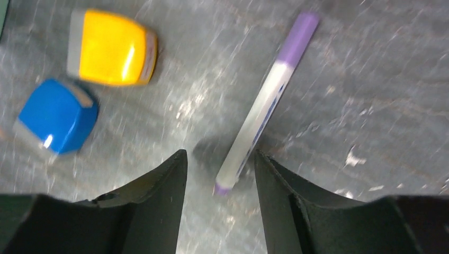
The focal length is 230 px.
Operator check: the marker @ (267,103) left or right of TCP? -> Right
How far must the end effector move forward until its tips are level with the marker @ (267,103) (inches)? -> Roughly 0.9 inches
